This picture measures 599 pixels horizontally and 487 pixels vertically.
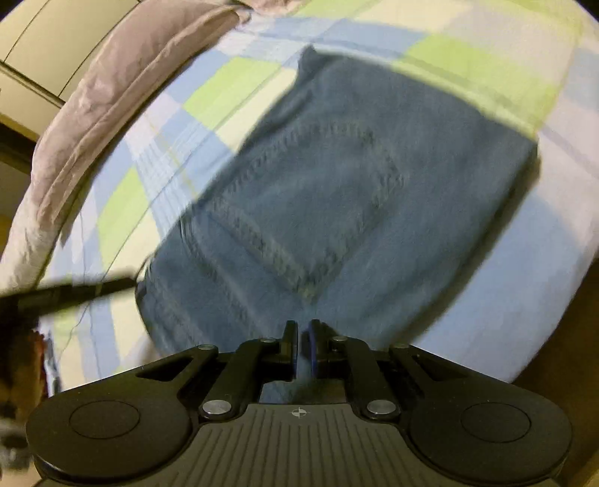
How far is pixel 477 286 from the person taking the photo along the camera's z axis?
155mm

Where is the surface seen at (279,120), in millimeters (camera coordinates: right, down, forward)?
(-19, -132, 245)

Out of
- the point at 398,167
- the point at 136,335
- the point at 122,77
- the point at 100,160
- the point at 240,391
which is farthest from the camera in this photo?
the point at 100,160

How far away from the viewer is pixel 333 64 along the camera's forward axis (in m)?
0.246

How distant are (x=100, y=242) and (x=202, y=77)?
392 millimetres

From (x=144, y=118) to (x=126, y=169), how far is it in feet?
0.492

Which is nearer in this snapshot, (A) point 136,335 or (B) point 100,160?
(A) point 136,335

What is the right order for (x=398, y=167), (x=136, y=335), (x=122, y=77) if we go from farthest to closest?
(x=122, y=77), (x=136, y=335), (x=398, y=167)

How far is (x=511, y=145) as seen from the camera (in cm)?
15.7

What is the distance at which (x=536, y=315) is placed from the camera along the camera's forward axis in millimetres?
131

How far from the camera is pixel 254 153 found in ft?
0.780

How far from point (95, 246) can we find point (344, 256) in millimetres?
526

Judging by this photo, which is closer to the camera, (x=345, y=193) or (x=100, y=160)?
(x=345, y=193)

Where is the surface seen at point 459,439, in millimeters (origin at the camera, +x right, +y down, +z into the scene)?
(33, 37, 41)

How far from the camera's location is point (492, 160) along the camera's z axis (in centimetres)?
16.2

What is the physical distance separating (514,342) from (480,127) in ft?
0.545

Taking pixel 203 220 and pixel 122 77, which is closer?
pixel 203 220

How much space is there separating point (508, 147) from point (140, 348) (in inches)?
17.20

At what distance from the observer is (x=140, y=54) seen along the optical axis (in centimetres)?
44.2

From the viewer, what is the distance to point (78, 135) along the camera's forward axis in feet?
1.552

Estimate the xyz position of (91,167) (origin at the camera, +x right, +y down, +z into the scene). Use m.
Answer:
(-0.564, -0.248, 0.573)

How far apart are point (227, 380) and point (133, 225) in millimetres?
424

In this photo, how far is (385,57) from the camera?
25.7 centimetres
